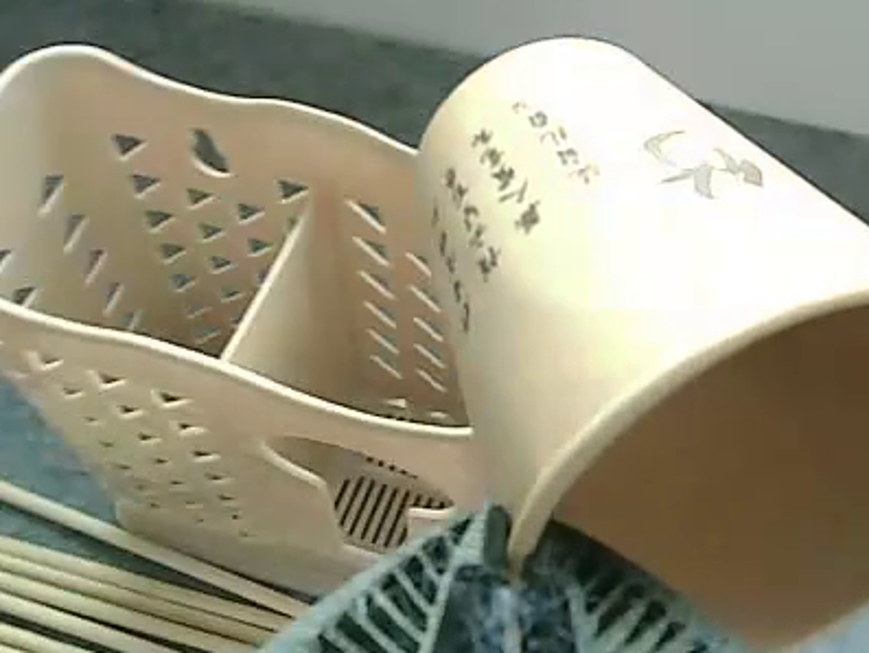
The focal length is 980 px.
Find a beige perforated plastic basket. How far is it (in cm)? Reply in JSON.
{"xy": [187, 266], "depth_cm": 31.7}
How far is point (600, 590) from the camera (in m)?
0.109
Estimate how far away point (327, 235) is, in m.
0.282
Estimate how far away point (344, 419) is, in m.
0.209
